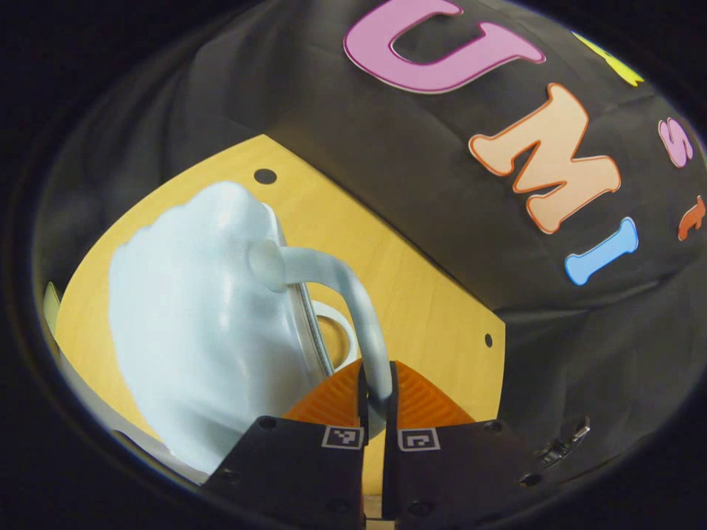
Compute the depth of point column 529, row 319 in camera coordinates.
A: 119.6 cm B: 59.6 cm C: 29.7 cm
B
If I'm looking through this camera, how far away is point column 314, row 180?
A: 57.7 cm B: 29.8 cm C: 15.4 cm D: 111.6 cm
A
From this vantage point, how far off is point column 284, row 216?
A: 48.4 cm B: 28.5 cm
A
Find the distance between point column 384, row 314 and the camera.
A: 15.2 cm B: 50.4 cm C: 27.7 cm D: 91.8 cm
B
i need the depth for point column 543, row 319
A: 570.2 cm B: 55.9 cm C: 121.2 cm D: 262.9 cm
B
Is the distance from the camera to point column 482, row 297 greater than the distance to point column 337, row 223?
A: No B: Yes
B
How far are point column 529, row 319 and point column 314, row 180 from each other?
A: 82.0 cm B: 41.0 cm
A
